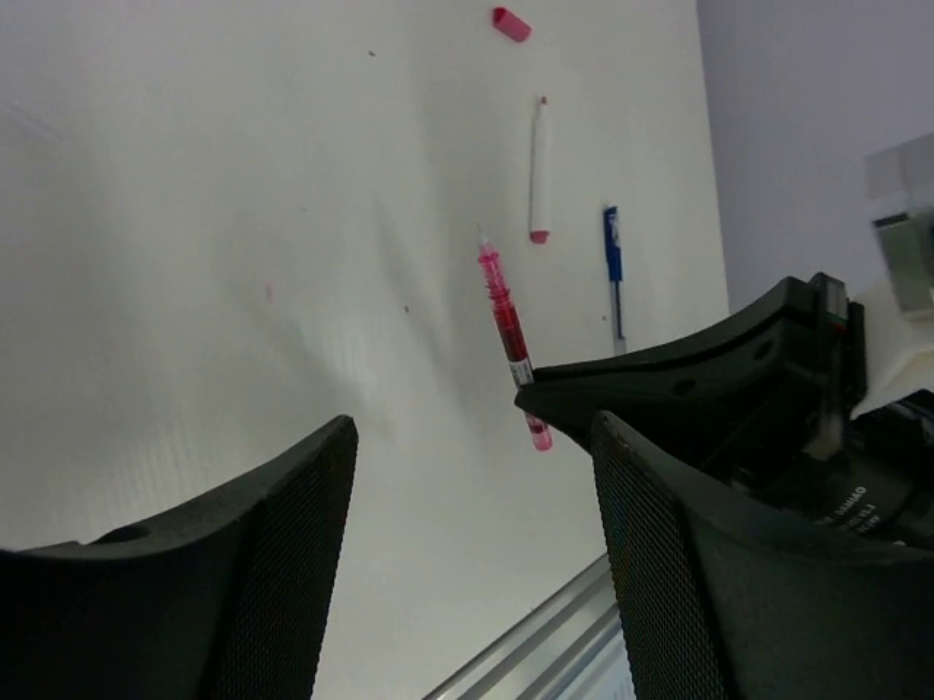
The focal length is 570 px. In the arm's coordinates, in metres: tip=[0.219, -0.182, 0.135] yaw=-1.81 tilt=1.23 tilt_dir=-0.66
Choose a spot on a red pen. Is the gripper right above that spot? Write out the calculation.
Red pen: pixel (501, 299)
Where the gripper would land: (232, 429)
Error right in the picture ≈ 0.068 m
Error up in the picture ≈ 0.053 m
Picture right, in the arm's axes = (cos(yaw), sin(yaw)) = (cos(-1.81), sin(-1.81)) = (-0.237, -0.972)
Picture up, in the arm's axes = (-sin(yaw), cos(yaw)) = (0.972, -0.237)
Move = error right · picture right + error up · picture up = 0.068 · (-0.237, -0.972) + 0.053 · (0.972, -0.237) = (0.035, -0.079) m
Target = tip + move = (0.219, -0.182) + (0.035, -0.079) = (0.254, -0.261) m
Distance to move = √(0.035² + (-0.079)²) = 0.086 m
Lined up (within 0.02 m)? 0.086 ≥ 0.02, so no
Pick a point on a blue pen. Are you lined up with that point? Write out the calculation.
Blue pen: pixel (610, 218)
Where the gripper would land: (232, 429)
Error right in the picture ≈ 0.314 m
Error up in the picture ≈ 0.183 m
Picture right, in the arm's axes = (cos(yaw), sin(yaw)) = (cos(-1.81), sin(-1.81)) = (-0.237, -0.972)
Picture up, in the arm's axes = (-sin(yaw), cos(yaw)) = (0.972, -0.237)
Move = error right · picture right + error up · picture up = 0.314 · (-0.237, -0.972) + 0.183 · (0.972, -0.237) = (0.103, -0.349) m
Target = tip + move = (0.219, -0.182) + (0.103, -0.349) = (0.322, -0.531) m
Distance to move = √(0.103² + (-0.349)²) = 0.364 m
Lined up (within 0.02 m)? 0.364 ≥ 0.02, so no
